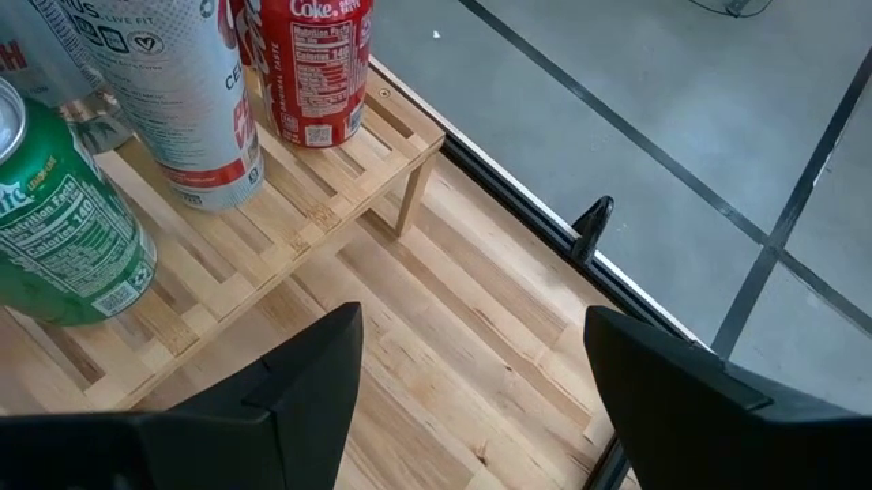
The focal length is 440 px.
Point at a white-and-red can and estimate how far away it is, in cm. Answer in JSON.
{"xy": [161, 42], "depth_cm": 16.3}
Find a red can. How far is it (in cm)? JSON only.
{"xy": [309, 33], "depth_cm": 21.6}
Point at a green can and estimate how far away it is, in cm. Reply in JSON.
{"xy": [76, 245], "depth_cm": 17.9}
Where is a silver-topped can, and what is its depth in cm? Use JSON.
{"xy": [47, 63], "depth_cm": 20.9}
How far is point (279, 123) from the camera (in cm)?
28.4
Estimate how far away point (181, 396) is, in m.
0.38
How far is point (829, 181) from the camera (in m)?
2.06
